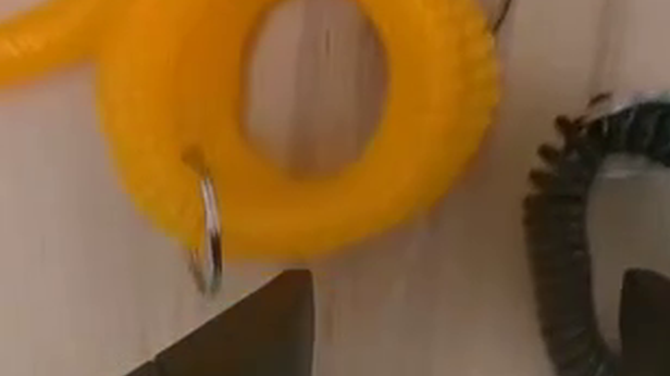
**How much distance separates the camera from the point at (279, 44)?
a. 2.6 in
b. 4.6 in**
b.

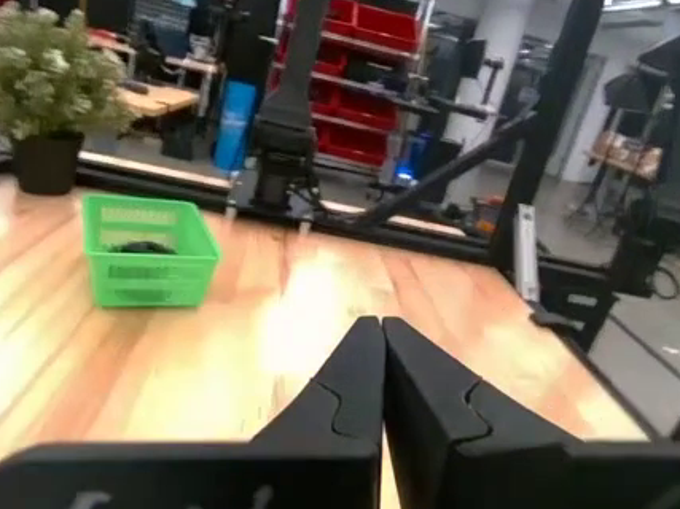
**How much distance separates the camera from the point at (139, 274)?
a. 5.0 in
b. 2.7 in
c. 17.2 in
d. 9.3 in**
c.

